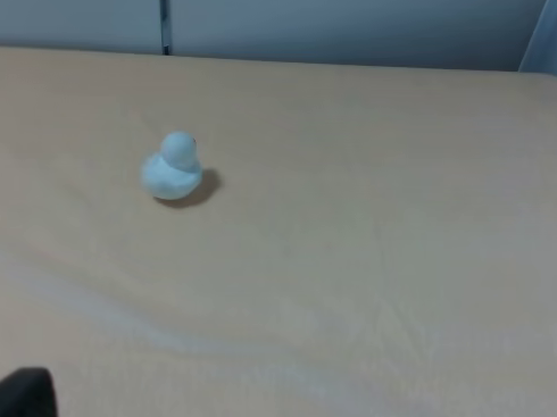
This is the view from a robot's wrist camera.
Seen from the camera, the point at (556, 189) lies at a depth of 22.9 inches.
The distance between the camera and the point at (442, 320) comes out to 18.6 inches.
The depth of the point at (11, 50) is 25.4 inches.
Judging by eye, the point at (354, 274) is 19.5 inches from the camera.
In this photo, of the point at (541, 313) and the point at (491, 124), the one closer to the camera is the point at (541, 313).
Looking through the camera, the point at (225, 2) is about 25.6 inches away.
